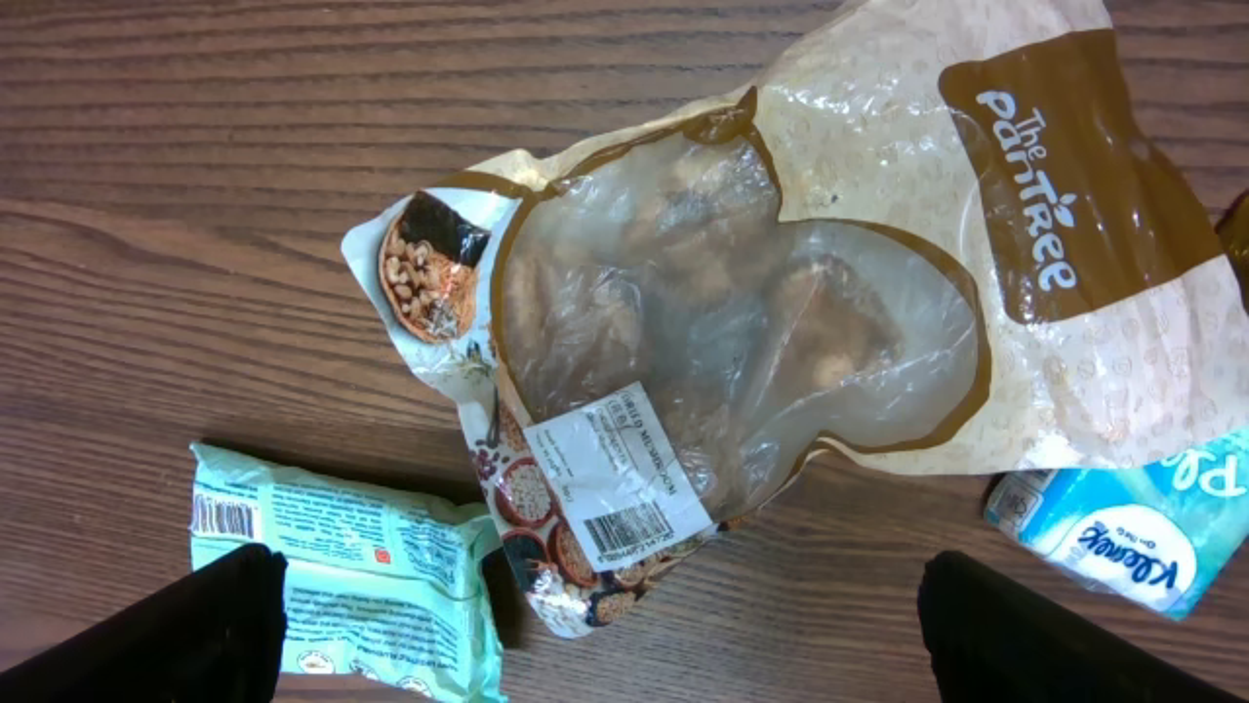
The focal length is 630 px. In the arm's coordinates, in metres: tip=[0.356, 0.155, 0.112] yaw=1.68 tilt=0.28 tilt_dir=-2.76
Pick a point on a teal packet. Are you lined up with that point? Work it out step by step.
Teal packet: pixel (383, 547)
Going straight down, the gripper lands at: (642, 431)
Offset right in the picture ≈ -0.085 m
Offset up in the picture ≈ -0.047 m
Picture right, in the arm's axes = (cos(yaw), sin(yaw)) = (cos(1.68), sin(1.68)) = (-0.109, 0.994)
Picture up, in the arm's axes = (-sin(yaw), cos(yaw)) = (-0.994, -0.109)
Move = offset right × picture right + offset up × picture up = -0.085 × (-0.109, 0.994) + (-0.047) × (-0.994, -0.109) = (0.056, -0.079) m
Goal = tip + move = (0.356, 0.155) + (0.056, -0.079) = (0.412, 0.076) m
Distance to move = √(0.056² + (-0.079)²) = 0.097 m
Lined up (within 0.02 m)? 0.097 ≥ 0.02, so no
